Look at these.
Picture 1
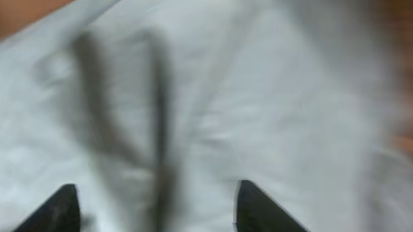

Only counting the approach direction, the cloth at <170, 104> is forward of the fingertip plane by 6 inches.
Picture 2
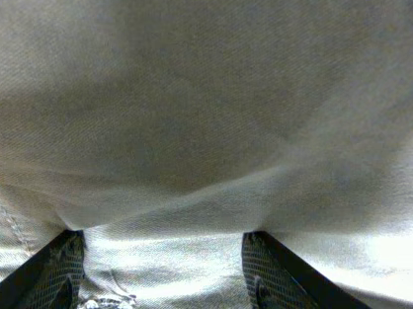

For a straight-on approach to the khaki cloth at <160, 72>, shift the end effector 0 inches to the right and 2 inches up.
